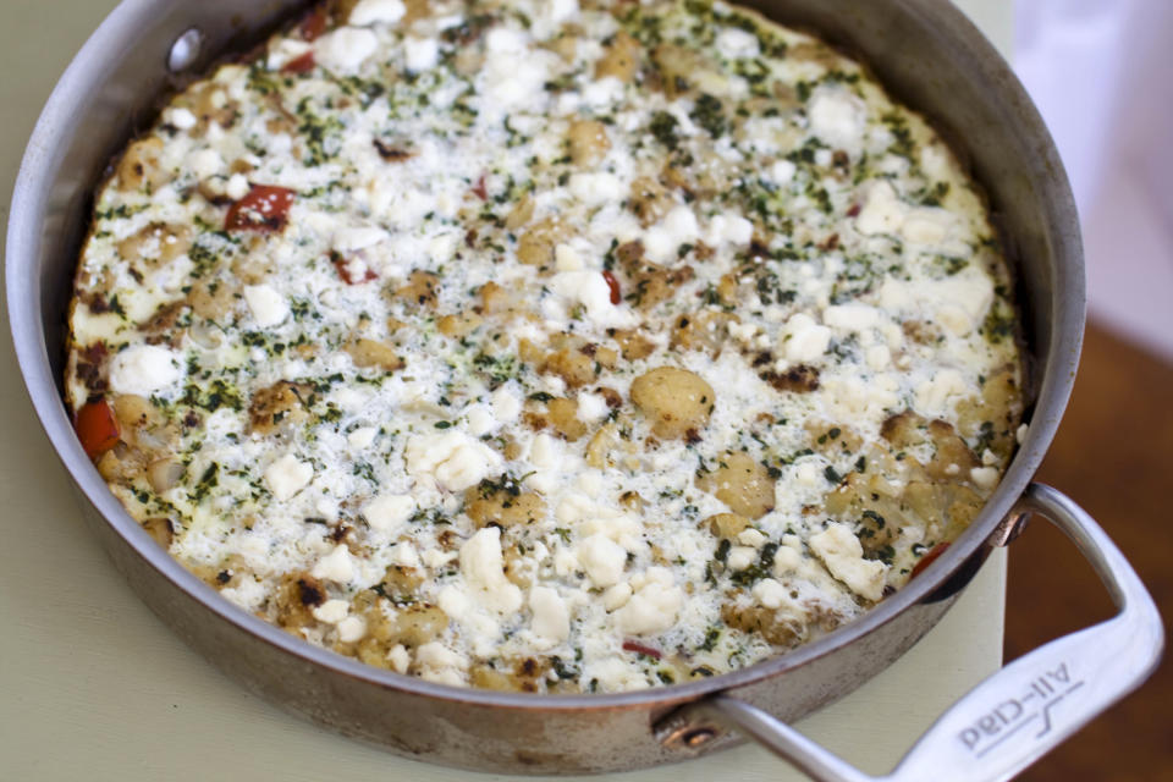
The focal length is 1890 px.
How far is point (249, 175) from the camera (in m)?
0.555
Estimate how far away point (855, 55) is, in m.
0.602
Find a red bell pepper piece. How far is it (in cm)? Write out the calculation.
Pixel: (260, 209)
Opposite edges: (224, 225), (296, 194)
Apparent span = sqrt((296 - 224)**2 + (225 - 194)**2) = 78 px
Real span ~ 2.3 cm
Depth = focal length * real span / apparent span = 1890 * 2.3 / 78 = 55.7 cm
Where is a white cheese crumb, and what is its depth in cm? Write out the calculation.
Pixel: (450, 460)
Opposite edges: (406, 455), (499, 464)
Apparent span = sqrt((499 - 406)**2 + (464 - 455)**2) = 93 px
Real span ~ 2.4 cm
Depth = focal length * real span / apparent span = 1890 * 2.4 / 93 = 48.8 cm
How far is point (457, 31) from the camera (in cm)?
59.6
